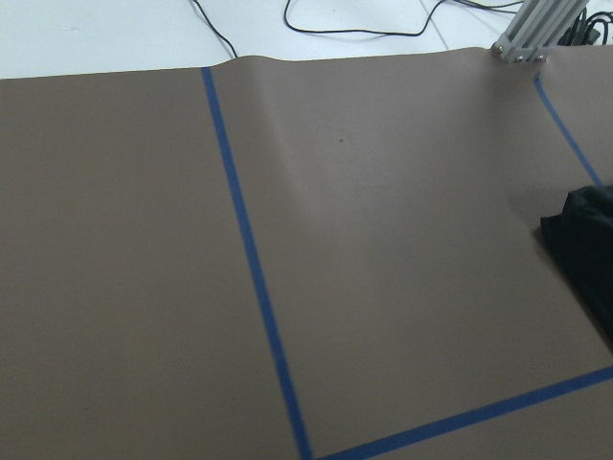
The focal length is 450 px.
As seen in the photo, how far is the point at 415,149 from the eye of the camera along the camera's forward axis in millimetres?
474

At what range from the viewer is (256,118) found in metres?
0.46

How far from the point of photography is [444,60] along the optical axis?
546 millimetres

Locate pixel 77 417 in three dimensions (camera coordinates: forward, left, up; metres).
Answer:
(0.312, 0.161, -0.130)

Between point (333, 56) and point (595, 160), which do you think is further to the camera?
point (333, 56)

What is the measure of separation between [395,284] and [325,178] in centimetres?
12.3

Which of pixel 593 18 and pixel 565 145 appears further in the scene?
pixel 593 18

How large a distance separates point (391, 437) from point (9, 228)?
1.143 feet

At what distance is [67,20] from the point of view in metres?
0.62

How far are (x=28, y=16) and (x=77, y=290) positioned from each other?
47.4 centimetres

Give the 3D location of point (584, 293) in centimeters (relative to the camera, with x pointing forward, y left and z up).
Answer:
(42.3, -26.5, -5.8)

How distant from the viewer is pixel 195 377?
0.34m

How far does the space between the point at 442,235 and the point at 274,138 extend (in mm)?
191

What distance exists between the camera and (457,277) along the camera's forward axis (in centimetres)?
41.0

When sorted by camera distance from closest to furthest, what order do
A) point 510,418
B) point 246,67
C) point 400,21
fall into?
point 510,418, point 246,67, point 400,21

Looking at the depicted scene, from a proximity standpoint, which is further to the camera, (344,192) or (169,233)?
(344,192)

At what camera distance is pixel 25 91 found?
16.85 inches

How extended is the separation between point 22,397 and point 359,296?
0.26 m

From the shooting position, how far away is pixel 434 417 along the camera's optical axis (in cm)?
35.0

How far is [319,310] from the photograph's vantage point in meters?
0.38

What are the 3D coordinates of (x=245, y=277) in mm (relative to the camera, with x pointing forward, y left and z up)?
(379, 52, -38)

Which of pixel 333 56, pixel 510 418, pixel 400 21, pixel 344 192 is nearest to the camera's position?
pixel 510 418

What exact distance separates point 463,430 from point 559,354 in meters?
0.12
